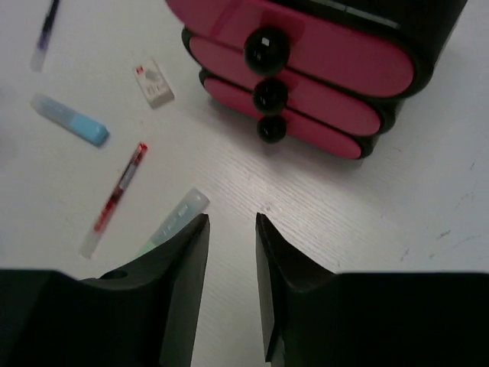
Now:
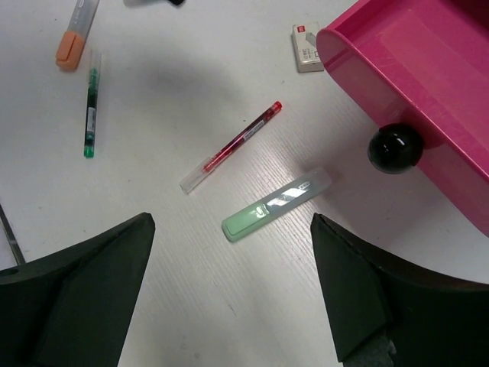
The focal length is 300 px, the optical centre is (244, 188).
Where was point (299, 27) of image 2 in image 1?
[138, 69]
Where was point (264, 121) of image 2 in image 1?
[134, 165]
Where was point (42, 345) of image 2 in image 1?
on the gripper
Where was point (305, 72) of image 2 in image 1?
[157, 106]
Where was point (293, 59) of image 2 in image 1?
[143, 98]
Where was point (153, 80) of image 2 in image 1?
[28, 165]
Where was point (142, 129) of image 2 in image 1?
[31, 214]
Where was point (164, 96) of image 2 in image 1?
[42, 176]
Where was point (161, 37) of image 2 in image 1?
[23, 122]
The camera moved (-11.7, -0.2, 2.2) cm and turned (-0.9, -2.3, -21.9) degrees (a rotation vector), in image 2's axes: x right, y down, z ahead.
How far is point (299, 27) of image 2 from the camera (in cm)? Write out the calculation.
In image 1: (138, 69)
Lens distortion: small
Without the rotation = (138, 69) rotated by (0.9, 2.3, 21.9) degrees = (203, 36)
Shift in x = 203 - 299 = -96 px
Pixels from centre = 203 - 244 = -41 px
Depth = (focal length × move right - pixels from centre × move ahead) / shift = (300 × (-11.7) - (-41) × 2.2) / (-96) = (-3510 - (-90.2)) / (-96) = -3419.8 / (-96) = 35.6 cm
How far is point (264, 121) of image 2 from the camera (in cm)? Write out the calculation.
In image 1: (134, 165)
Lens distortion: small
Without the rotation = (134, 165) rotated by (0.9, 2.3, 21.9) degrees = (164, 124)
Shift in x = 164 - 264 = -100 px
Pixels from centre = 164 - 244 = -80 px
Depth = (focal length × move right - pixels from centre × move ahead) / shift = (300 × (-11.7) - (-80) × 2.2) / (-100) = (-3510 - (-176)) / (-100) = -3334 / (-100) = 33.3 cm
